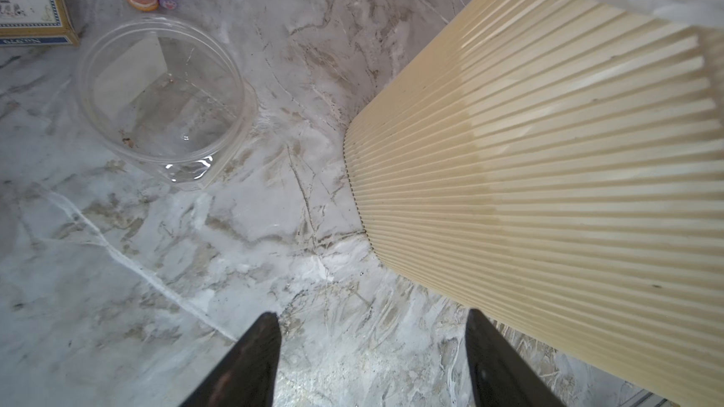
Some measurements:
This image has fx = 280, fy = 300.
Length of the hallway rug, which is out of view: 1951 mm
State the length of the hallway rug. 1951 mm
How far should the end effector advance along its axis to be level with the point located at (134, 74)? 19.1 centimetres
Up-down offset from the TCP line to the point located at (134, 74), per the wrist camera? up 4.3 centimetres
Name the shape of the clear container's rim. Round
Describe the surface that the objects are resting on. A grey and white marble-patterned surface
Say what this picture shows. A clear round container and a large cream-coloured ridged object sit on a marbled surface, with a small box at the top left and two dark gripper fingers at the bottom edge.
